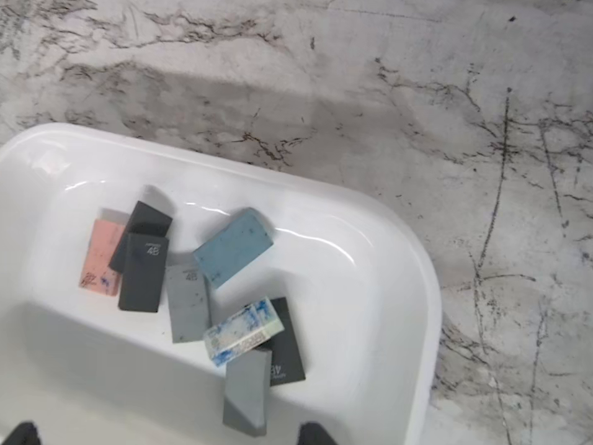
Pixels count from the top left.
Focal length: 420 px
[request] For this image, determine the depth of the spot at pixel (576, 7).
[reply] 30.0 centimeters.
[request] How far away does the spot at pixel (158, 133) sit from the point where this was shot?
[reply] 27.8 centimeters.
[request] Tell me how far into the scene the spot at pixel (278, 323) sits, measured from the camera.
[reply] 23.9 centimeters.
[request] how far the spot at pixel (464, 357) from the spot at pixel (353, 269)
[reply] 7.2 centimeters.
